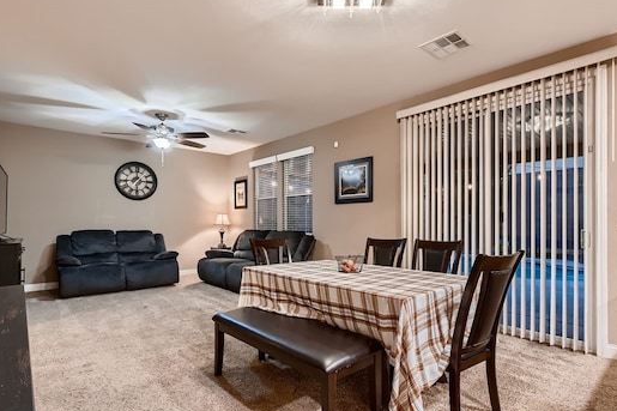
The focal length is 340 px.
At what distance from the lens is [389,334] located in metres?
1.69

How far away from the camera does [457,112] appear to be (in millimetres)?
3620

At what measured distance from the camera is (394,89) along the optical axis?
3864mm

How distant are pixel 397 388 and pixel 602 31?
3.09 meters

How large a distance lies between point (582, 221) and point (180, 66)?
381cm

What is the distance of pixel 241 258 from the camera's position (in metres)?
5.82

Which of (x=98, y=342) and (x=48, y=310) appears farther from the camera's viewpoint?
(x=48, y=310)

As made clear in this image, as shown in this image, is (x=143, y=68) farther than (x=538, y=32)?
Yes

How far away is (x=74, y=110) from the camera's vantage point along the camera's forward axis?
4633 millimetres

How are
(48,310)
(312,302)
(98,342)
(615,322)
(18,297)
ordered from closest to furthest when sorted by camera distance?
(18,297), (312,302), (615,322), (98,342), (48,310)

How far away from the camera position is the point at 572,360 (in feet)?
8.50

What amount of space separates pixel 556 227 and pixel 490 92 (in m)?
1.40

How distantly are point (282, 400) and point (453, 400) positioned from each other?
99 cm

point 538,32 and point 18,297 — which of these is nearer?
point 18,297

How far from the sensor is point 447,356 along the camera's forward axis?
185 cm

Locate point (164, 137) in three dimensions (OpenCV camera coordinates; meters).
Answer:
(-1.88, -0.89, 4.61)

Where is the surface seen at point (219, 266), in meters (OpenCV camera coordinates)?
(-1.39, 0.97, 5.41)

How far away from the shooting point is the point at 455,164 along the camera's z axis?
3.62 m

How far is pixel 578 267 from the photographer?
2800 mm

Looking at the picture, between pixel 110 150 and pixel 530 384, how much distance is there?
6.72m

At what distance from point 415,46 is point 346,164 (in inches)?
83.7

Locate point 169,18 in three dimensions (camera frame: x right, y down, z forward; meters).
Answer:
(-1.00, -1.34, 2.58)

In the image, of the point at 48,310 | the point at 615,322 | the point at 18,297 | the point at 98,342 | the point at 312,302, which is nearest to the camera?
the point at 18,297
